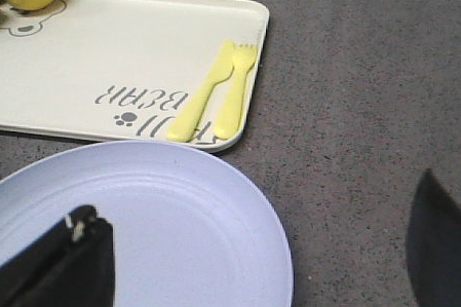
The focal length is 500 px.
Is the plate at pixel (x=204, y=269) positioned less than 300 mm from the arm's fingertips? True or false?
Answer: True.
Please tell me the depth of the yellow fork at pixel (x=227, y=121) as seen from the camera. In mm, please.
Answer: 448 mm.
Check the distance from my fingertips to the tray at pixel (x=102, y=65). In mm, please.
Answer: 435 mm.
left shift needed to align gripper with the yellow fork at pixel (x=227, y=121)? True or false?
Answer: True.
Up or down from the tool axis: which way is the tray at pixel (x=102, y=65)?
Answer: Down.
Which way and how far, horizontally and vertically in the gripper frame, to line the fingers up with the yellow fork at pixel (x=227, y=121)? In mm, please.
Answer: 22 mm to the left / 105 mm down.
